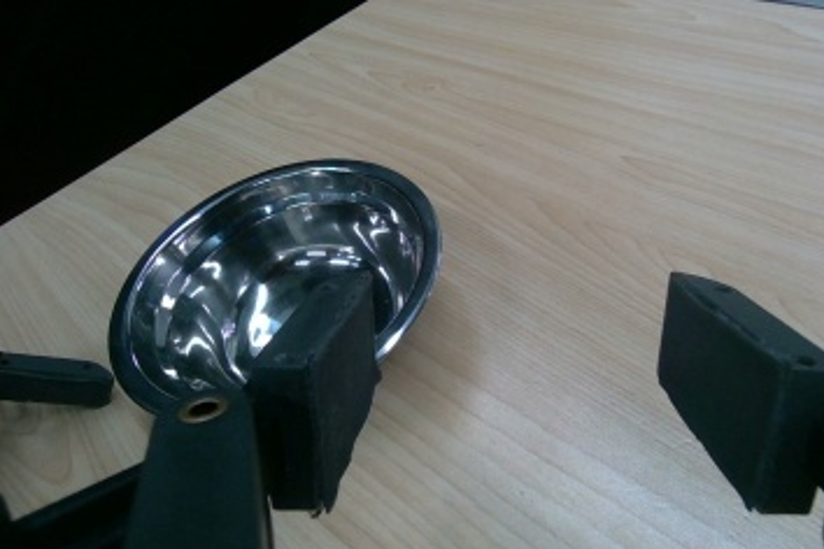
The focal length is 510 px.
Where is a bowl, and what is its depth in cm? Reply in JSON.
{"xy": [315, 219], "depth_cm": 24.8}
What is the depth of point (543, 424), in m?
0.194
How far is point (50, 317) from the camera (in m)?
0.273
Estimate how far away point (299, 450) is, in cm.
6.9
